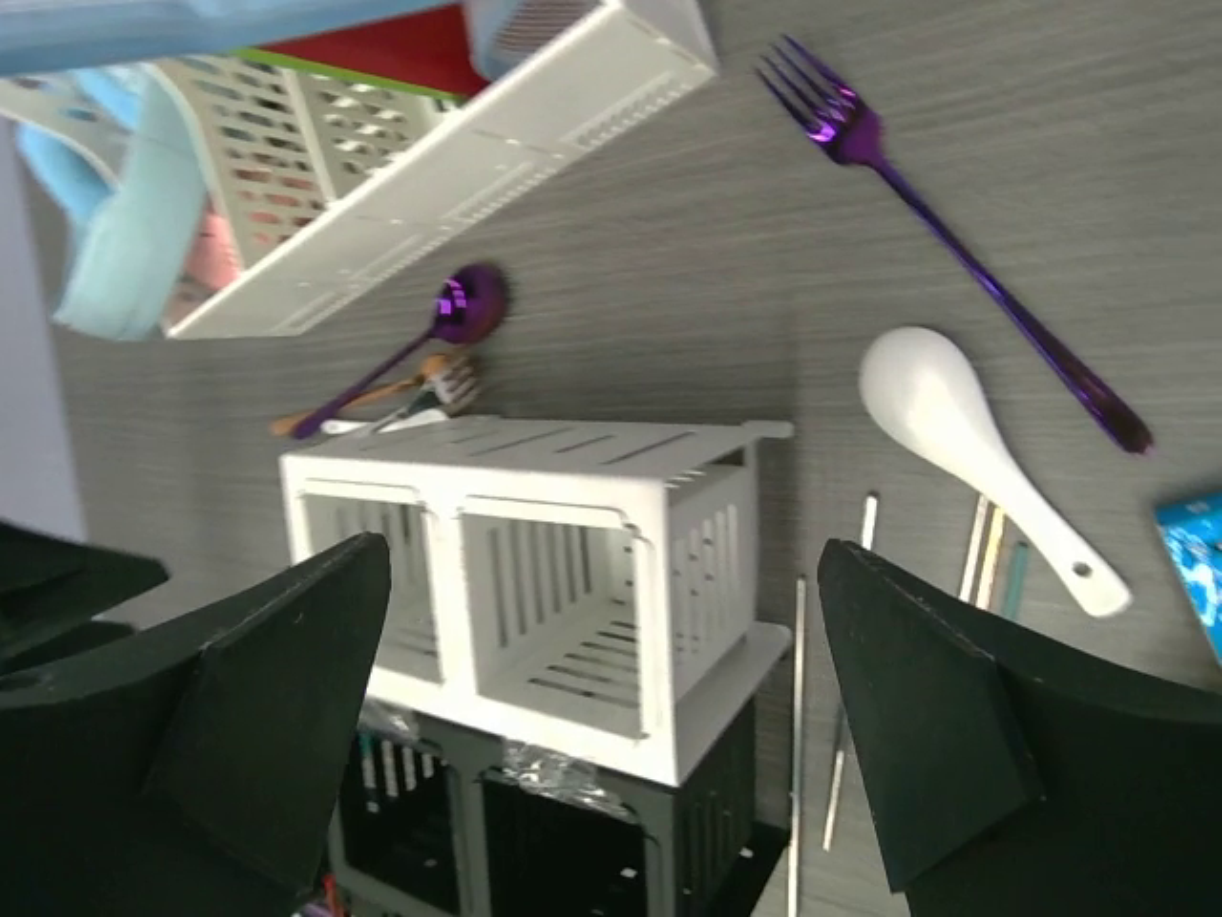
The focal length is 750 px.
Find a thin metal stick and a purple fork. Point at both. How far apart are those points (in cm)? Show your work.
Thin metal stick: pixel (871, 524), depth ≈ 32.9 cm
Purple fork: pixel (829, 113), depth ≈ 30.6 cm
Offset across the image ≈ 17.3 cm
Depth offset = 32.9 − 30.6 = 2.3 cm
Total distance = √(offset across the image² + depth offset²) = √(17.3² + 2.3²) = 17.5 cm
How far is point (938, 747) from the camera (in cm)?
9.5
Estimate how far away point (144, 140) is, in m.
0.374
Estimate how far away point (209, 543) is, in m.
0.600
